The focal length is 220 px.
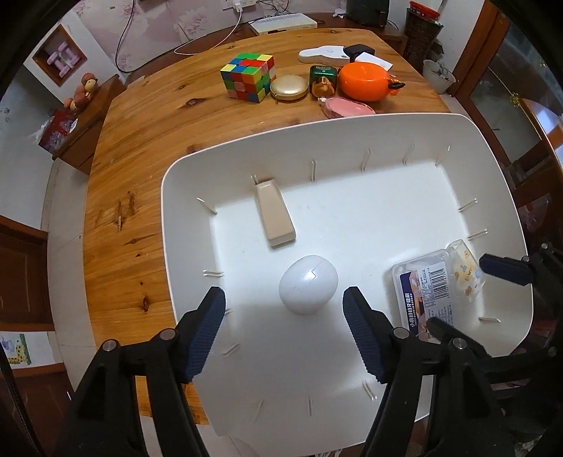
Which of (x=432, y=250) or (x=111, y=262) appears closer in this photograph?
(x=432, y=250)

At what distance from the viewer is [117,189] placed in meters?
0.249

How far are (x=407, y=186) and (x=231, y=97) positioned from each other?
267 mm

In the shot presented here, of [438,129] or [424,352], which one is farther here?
[438,129]

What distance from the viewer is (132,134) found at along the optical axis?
273 mm

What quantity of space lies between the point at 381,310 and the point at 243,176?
183 millimetres

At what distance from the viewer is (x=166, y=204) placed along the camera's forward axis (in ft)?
0.463

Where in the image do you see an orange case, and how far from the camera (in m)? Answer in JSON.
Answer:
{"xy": [366, 81], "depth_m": 0.205}

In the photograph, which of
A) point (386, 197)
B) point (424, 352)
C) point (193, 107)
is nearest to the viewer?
point (424, 352)

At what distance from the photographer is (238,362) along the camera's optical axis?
7.18 inches

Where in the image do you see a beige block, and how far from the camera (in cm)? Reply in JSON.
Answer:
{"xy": [275, 217], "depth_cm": 17.9}

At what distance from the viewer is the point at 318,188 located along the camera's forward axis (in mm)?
220

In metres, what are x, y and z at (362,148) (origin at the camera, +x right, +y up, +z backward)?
(0.076, 0.082, -0.184)

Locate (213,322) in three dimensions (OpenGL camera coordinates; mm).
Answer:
(-34, -43, -97)

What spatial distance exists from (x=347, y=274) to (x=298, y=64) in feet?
1.086

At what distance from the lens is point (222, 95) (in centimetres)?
26.9

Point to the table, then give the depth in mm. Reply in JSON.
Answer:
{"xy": [148, 147], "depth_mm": 260}

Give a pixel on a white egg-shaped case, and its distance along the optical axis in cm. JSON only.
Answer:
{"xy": [309, 284], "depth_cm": 18.2}

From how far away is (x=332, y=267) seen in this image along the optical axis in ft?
0.634

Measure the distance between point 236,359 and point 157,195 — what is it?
0.701ft

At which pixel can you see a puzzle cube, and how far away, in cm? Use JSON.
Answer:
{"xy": [248, 77], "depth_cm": 21.3}

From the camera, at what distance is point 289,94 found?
0.790ft
